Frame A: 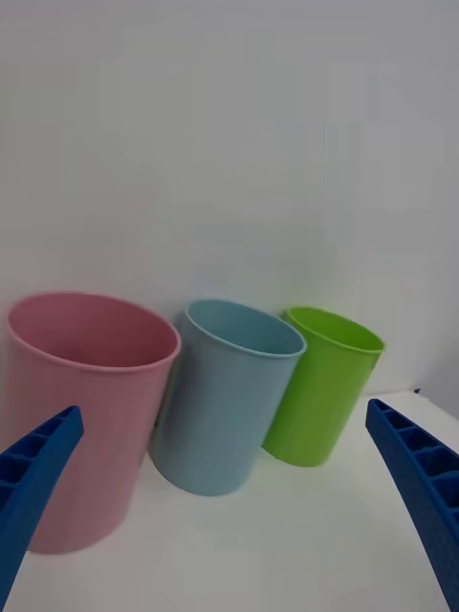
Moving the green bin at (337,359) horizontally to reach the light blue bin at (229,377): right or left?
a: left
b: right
a
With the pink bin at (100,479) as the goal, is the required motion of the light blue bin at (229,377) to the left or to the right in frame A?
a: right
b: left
b
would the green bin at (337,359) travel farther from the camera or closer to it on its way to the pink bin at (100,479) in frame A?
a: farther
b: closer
b
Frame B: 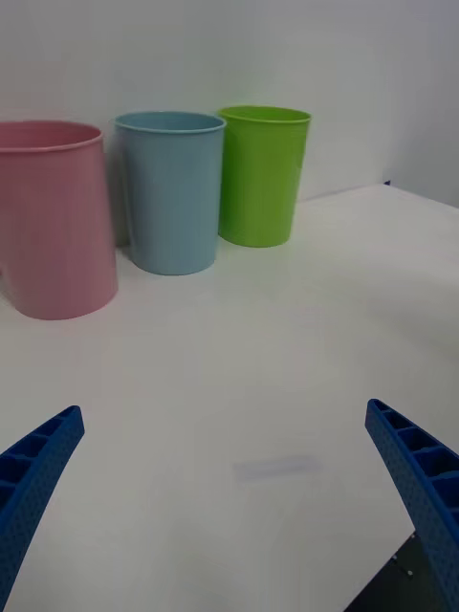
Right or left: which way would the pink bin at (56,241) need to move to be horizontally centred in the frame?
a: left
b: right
b
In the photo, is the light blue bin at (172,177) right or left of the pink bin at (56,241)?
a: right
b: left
a
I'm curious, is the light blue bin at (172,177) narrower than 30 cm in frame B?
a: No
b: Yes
b
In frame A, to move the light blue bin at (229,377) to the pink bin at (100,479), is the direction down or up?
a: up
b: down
b
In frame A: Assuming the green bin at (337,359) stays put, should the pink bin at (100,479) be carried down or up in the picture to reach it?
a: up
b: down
a
